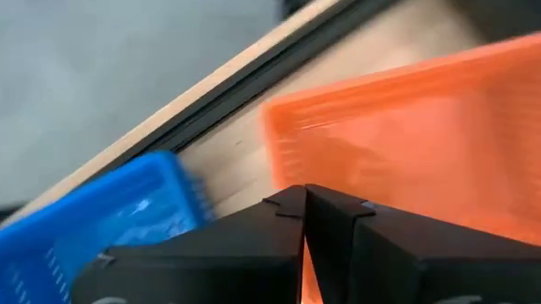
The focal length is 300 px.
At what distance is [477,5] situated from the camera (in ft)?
0.645

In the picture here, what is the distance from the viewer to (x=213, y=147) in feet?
0.732

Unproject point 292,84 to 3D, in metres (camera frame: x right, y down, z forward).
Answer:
(0.017, -0.051, 0.221)

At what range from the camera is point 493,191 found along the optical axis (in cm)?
19.4

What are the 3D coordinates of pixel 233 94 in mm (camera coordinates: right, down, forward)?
(-26, -40, 208)

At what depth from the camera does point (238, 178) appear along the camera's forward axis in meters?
0.221

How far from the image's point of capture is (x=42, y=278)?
0.218 metres

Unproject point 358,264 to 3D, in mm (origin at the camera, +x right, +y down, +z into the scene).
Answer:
(17, 21, 55)

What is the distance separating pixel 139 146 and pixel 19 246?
10.2cm

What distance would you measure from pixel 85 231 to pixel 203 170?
11.3 cm

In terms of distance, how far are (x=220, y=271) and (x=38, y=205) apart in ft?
0.920

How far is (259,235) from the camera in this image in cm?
5.3

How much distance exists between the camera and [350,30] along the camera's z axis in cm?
21.7

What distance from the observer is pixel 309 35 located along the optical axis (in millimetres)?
202

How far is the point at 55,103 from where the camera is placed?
96.4cm

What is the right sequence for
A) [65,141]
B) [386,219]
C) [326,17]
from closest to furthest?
[386,219], [326,17], [65,141]

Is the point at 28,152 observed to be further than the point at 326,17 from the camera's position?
Yes

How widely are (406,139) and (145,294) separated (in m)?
0.203

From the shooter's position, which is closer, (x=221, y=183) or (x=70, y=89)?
(x=221, y=183)

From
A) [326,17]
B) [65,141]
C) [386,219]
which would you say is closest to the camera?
[386,219]

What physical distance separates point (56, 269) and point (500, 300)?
0.934 feet

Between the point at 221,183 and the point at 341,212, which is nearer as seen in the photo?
the point at 341,212

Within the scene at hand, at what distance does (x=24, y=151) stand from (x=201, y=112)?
1067 mm
